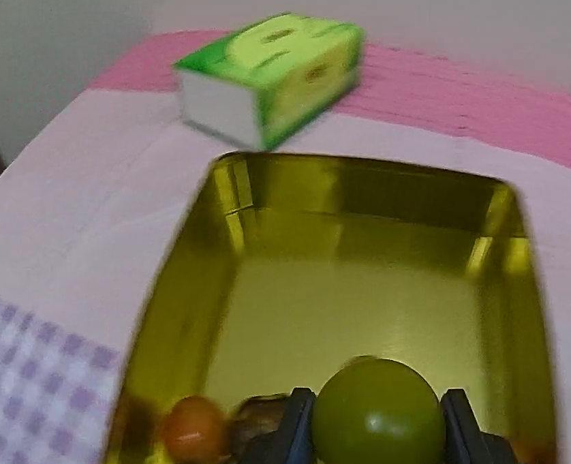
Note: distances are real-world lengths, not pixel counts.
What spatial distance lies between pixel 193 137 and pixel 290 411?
27.8 centimetres

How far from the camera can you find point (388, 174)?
0.23 meters

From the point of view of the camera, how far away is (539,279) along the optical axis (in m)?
0.16

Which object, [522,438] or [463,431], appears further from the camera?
[522,438]

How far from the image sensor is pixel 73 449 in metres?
0.18

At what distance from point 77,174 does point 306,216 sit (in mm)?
208

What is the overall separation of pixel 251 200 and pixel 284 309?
0.08 metres

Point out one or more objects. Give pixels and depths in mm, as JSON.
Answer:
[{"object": "round green fruit", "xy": [377, 425], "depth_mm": 88}, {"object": "gold tin tray", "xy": [383, 253], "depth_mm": 240}, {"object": "green tissue box", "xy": [274, 79], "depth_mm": 278}]

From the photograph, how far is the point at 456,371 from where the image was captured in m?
0.19

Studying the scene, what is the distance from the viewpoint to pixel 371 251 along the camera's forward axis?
24.1cm

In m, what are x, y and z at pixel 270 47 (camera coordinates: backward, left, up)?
(-0.299, 0.017, 0.140)

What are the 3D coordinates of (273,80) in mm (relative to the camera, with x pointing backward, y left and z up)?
(-278, 12, 104)

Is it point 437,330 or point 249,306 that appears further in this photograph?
point 249,306

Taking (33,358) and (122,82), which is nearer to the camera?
(33,358)

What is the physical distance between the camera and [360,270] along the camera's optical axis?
23.3cm

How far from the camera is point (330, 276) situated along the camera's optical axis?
0.23 m

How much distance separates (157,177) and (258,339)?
160 mm

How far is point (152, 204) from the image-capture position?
11.36 inches
